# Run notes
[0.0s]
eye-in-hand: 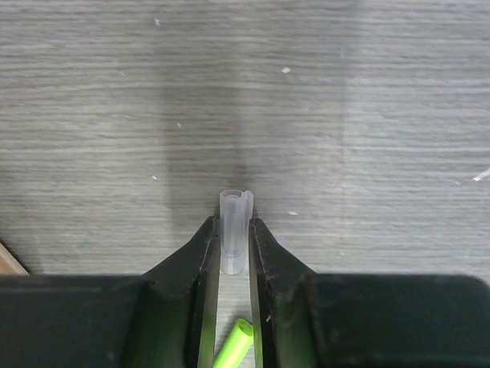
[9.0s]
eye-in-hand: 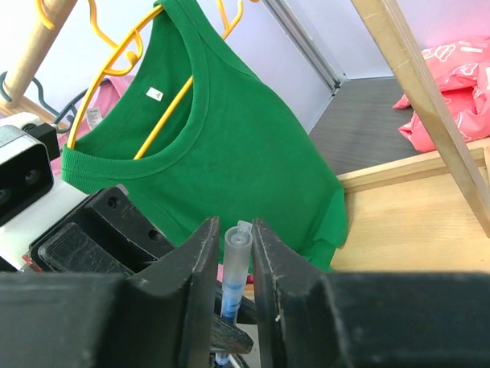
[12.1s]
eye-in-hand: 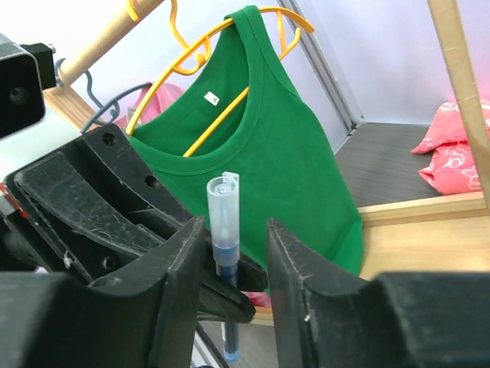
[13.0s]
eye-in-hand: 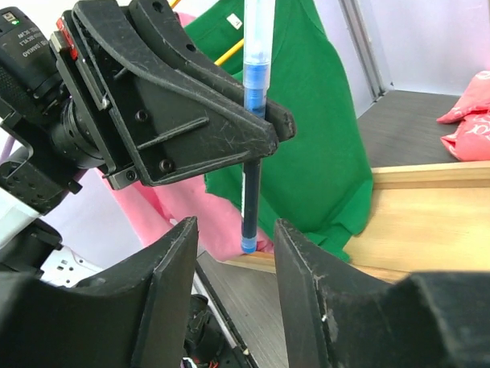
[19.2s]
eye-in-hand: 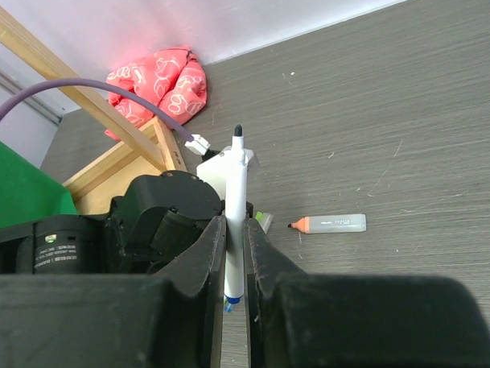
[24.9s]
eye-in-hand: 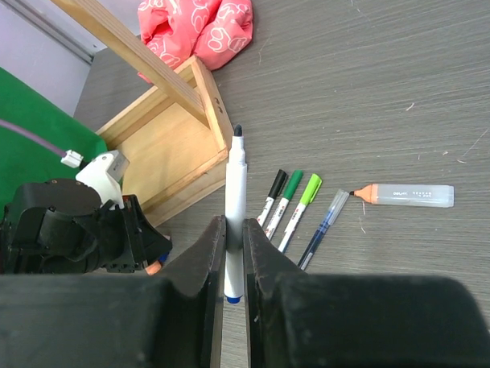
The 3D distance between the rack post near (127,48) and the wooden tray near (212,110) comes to 15.0 cm.
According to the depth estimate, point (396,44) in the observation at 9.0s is 25.0 cm from the camera.
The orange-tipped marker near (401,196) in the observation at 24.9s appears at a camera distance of 34.2 cm.
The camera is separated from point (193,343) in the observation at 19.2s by 5.7 cm.
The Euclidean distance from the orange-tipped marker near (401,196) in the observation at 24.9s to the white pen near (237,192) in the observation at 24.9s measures 26.6 cm.
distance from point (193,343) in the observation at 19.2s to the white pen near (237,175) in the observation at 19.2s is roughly 8.8 cm
